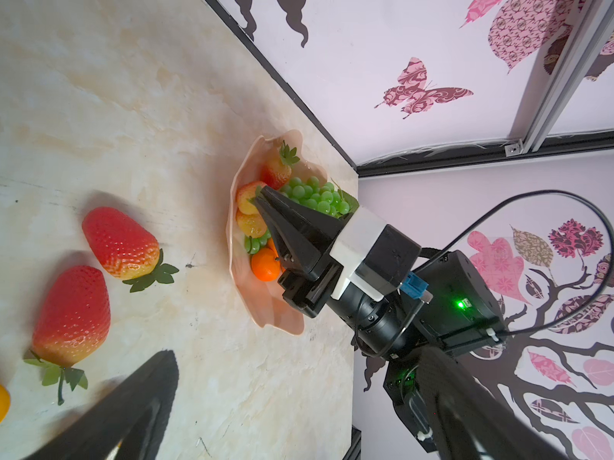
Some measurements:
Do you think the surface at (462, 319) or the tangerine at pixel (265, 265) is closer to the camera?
The surface at (462, 319), it seems.
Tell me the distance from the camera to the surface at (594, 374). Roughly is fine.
Depth: 23 inches.
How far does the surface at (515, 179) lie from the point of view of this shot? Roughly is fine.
Looks like 28 inches.
